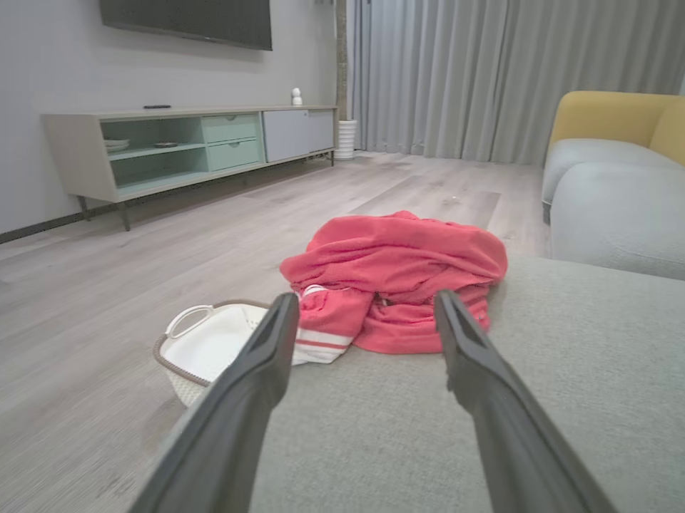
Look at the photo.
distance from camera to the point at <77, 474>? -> 23.6 in
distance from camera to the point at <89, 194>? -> 65.7 in
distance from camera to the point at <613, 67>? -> 114.3 in
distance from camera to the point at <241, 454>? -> 2.5 in
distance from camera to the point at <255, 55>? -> 105.7 in
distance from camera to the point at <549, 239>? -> 61.8 in
